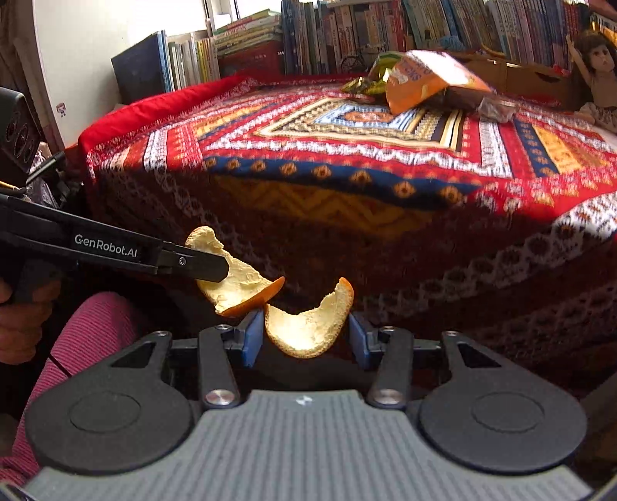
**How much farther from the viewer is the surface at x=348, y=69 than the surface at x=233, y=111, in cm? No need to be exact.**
20

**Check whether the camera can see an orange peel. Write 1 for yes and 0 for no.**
1

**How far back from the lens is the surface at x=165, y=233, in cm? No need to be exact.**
39

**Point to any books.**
x=385, y=34

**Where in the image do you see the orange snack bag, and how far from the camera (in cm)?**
x=420, y=83, 31 cm

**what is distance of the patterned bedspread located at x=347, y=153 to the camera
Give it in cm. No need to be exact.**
23

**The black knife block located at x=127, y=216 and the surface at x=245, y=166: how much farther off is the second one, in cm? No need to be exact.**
black knife block not visible

